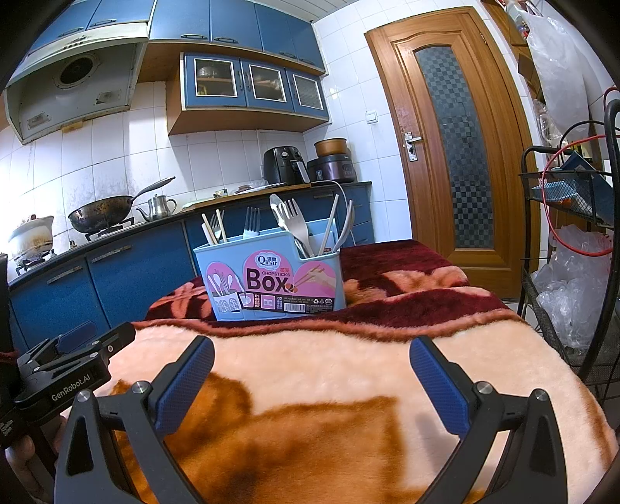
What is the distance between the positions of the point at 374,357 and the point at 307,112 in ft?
5.347

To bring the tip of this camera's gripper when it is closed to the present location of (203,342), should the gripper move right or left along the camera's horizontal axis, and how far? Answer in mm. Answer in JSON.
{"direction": "left", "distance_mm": 50}

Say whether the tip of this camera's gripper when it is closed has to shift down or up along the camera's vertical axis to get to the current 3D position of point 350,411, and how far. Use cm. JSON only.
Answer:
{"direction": "down", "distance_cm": 5.8}

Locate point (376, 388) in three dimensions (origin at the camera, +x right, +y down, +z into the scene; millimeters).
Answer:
(47, 86, 152)

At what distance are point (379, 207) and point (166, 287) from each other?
1.374 m

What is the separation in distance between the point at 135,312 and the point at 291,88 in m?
1.534

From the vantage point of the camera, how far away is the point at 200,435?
0.124 m

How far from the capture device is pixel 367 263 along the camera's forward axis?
0.431 metres

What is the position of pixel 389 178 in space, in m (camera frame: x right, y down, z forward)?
(0.519, -0.595, 1.427)

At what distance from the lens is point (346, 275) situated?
39.7cm

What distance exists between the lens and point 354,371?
17.6 cm

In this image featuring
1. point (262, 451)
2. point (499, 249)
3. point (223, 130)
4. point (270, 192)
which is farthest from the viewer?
point (223, 130)

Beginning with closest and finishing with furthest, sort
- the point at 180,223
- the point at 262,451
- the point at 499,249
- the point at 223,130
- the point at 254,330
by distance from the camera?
the point at 262,451 → the point at 254,330 → the point at 180,223 → the point at 499,249 → the point at 223,130

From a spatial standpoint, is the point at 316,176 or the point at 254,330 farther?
the point at 316,176

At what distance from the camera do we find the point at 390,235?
5.150 ft

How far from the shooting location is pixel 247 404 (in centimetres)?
15.6

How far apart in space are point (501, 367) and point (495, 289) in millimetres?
1383

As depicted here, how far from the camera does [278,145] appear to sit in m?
1.580

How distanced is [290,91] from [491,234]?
1524 mm

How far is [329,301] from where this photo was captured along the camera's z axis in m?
0.286

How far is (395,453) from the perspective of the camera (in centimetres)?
9.6

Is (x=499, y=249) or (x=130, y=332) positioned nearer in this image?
(x=130, y=332)

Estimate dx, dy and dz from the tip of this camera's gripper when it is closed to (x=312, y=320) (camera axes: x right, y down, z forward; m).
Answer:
(0.001, 0.023, 0.140)

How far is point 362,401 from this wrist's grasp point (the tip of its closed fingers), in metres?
0.066

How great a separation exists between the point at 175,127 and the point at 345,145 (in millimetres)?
1077

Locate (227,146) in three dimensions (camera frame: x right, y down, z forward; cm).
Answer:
(-53.2, -78.1, 130.5)

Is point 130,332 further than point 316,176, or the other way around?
point 316,176
